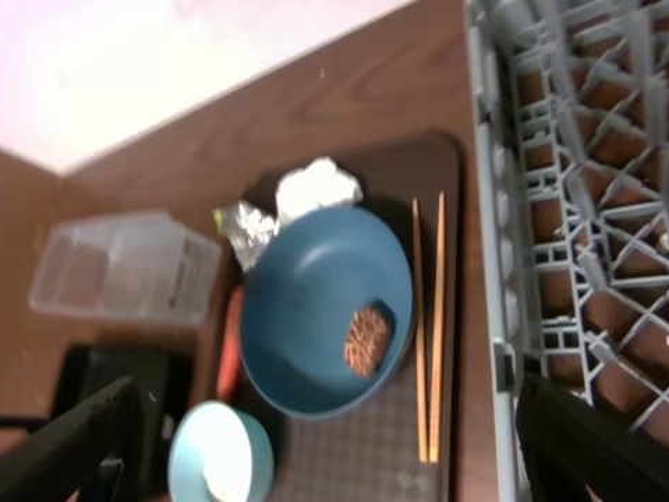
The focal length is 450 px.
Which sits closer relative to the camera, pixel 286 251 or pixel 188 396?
pixel 286 251

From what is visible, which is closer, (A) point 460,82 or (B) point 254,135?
(A) point 460,82

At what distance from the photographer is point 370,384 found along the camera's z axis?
0.42m

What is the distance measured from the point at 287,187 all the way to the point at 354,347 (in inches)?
8.81

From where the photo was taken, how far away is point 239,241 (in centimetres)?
56.7

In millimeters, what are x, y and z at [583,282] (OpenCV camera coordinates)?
(190, 24, 344)

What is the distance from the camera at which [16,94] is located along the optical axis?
2.523 feet

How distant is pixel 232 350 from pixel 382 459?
0.21 meters

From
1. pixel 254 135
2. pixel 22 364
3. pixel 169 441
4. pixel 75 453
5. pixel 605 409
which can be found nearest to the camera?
pixel 75 453

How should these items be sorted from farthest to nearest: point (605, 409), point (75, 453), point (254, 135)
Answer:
1. point (254, 135)
2. point (605, 409)
3. point (75, 453)

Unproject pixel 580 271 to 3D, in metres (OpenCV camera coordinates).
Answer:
(0.187, 0.015, 0.342)

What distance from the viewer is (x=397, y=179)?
0.48 m

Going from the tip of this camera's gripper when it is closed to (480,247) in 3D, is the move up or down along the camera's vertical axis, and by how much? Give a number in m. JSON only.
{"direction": "up", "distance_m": 0.038}

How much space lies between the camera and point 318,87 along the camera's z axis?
0.61 meters

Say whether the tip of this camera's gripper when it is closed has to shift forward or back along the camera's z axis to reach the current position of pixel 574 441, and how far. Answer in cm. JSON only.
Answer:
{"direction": "back", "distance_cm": 2.2}

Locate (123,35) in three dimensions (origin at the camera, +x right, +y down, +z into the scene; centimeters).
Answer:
(-29.7, -30.4, 63.1)

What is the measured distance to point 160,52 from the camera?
0.66 m

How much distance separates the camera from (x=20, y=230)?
3.182 feet

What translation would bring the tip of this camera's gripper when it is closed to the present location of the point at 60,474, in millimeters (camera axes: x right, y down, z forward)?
(-35, -6, -38)

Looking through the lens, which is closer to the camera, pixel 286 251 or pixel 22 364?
pixel 286 251

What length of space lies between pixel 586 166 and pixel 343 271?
0.802 feet

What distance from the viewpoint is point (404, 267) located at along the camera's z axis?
40.3 centimetres

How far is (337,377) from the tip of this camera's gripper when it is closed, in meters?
0.36

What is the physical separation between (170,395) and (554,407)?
0.55 m

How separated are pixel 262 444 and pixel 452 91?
416mm

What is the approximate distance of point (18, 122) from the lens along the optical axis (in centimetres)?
84.7

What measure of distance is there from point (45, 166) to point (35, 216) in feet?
0.38
